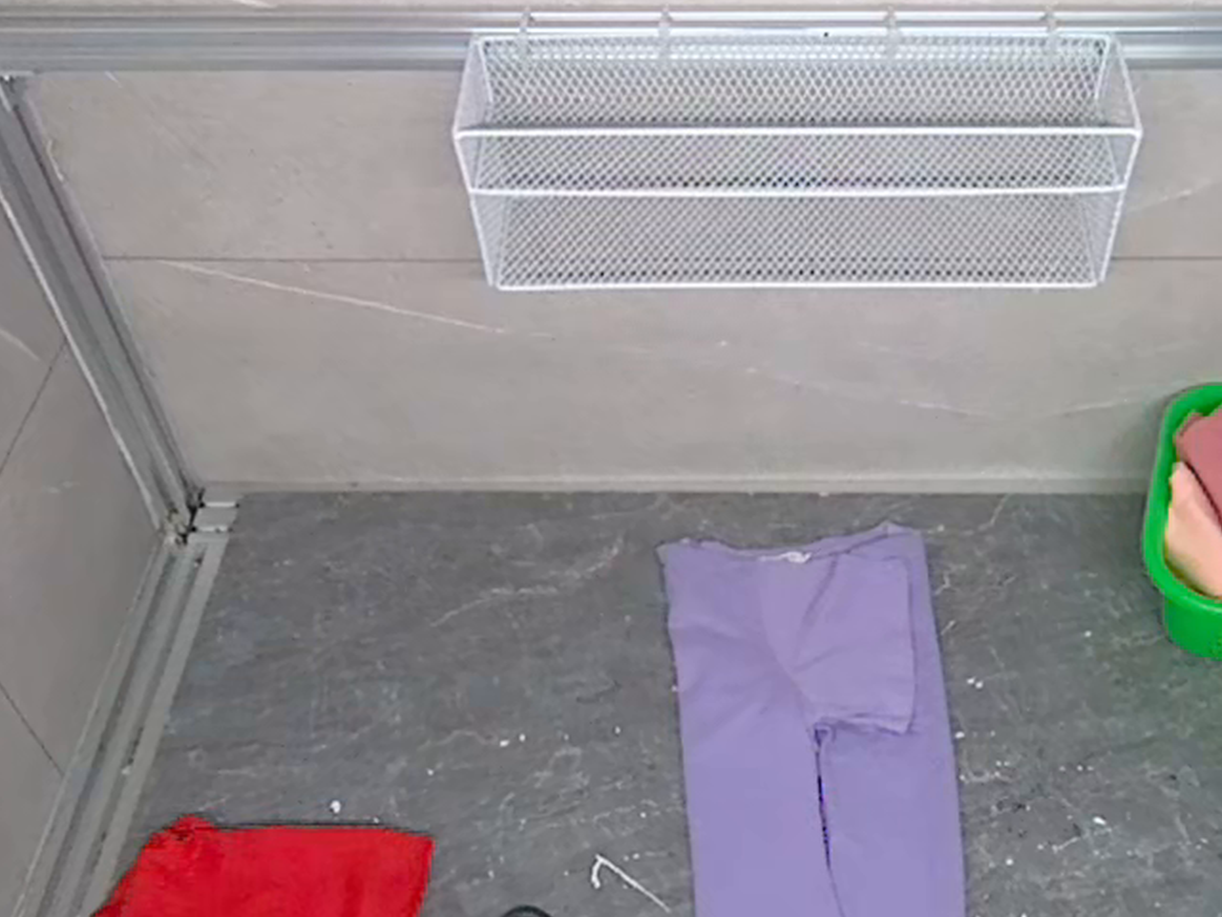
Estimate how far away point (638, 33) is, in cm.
90.9
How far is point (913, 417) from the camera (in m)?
1.204
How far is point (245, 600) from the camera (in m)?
1.159
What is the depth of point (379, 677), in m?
1.101
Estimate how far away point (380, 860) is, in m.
0.996
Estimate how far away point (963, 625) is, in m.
1.137
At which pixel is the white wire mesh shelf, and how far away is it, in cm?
(585, 176), 89.5 cm
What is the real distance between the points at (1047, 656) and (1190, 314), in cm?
29.9
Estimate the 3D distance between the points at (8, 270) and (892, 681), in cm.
73.3
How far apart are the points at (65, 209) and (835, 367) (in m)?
0.598
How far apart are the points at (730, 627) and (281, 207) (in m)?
0.468
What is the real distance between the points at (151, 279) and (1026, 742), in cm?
77.1
